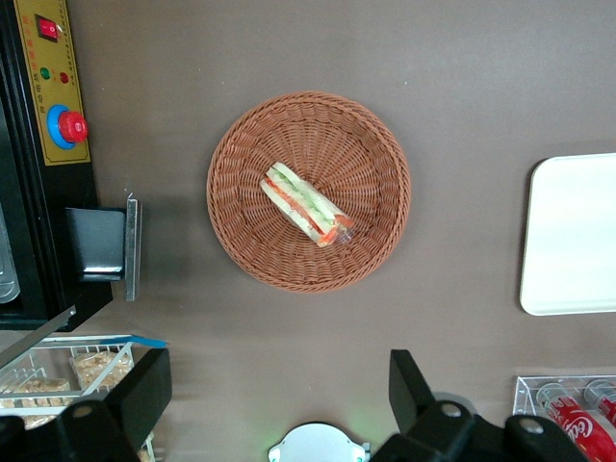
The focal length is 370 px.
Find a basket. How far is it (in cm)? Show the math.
Position in the image: (250, 144)
Edge pixels: (206, 192), (410, 192)
Size in the image = 410 − 206 = 204 px
Real size ≈ 29.2 cm
Distance from the camera = focal length × real size ÷ size in the image = 370 × 29.2 ÷ 204 = 53.0 cm
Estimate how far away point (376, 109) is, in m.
0.552
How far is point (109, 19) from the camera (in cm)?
52.9
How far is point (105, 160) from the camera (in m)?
0.586
